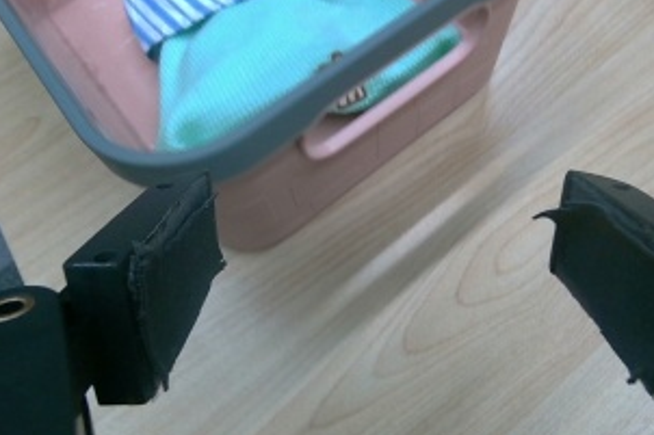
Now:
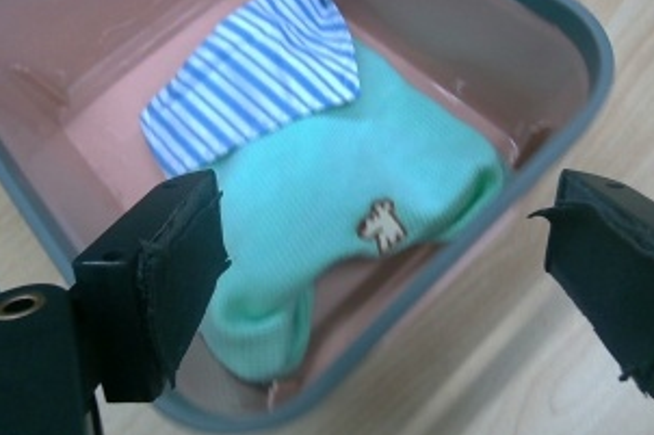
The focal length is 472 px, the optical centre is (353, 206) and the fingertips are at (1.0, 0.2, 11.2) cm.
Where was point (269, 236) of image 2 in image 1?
[232, 79]
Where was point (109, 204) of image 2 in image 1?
[87, 75]
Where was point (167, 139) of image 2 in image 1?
[148, 12]
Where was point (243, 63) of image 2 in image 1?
out of view
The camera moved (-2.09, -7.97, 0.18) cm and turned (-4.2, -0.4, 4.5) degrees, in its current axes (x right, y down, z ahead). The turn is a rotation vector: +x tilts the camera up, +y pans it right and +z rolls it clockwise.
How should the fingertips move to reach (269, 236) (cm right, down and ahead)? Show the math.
Match in image 1: (232, 79)
Lens distortion: small
Without the rotation = (232, 79) rotated by (4.2, 0.4, -4.5) degrees = (222, 51)
Disparity in y = 51 - 236 = -185 px
Pixels from centre = 51 - 206 = -155 px
Depth = (focal length * move down - pixels from centre * move ahead) / disparity = (472 * (-7.97) - (-155) * 0.18) / (-185) = (-3761.84 - (-27.9)) / (-185) = -3733.94 / (-185) = 20.2 cm
Right of the camera = (x - centre x) * depth / focal length = (269 - 353) * 20.2 / 472 = -3.6 cm
Down from the camera = (y - centre y) * depth / focal length = (236 - 206) * 20.2 / 472 = 1.3 cm
Offset = (right, down, depth) - fingertips = (-3.6, 1.3, 20.2) - (1.0, 0.2, 11.2) = (-4.6, 1.1, 9.0) cm
Would the fingertips close on that exact spot? no
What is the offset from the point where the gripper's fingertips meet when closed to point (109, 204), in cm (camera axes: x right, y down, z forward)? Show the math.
Match in image 1: (87, 75)
Lens distortion: small
Without the rotation = (87, 75) rotated by (4.2, 0.4, -4.5) degrees = (75, 59)
Disparity in y = 59 - 204 = -145 px
Pixels from centre = 59 - 206 = -147 px
Depth = (focal length * move down - pixels from centre * move ahead) / disparity = (472 * (-7.97) - (-147) * 0.18) / (-145) = (-3761.84 - (-26.46)) / (-145) = -3735.38 / (-145) = 25.8 cm
Right of the camera = (x - centre x) * depth / focal length = (109 - 353) * 25.8 / 472 = -13.3 cm
Down from the camera = (y - centre y) * depth / focal length = (204 - 206) * 25.8 / 472 = -0.1 cm
Offset = (right, down, depth) - fingertips = (-13.3, -0.1, 25.8) - (1.0, 0.2, 11.2) = (-14.3, -0.3, 14.6) cm
Would the fingertips close on that exact spot? no
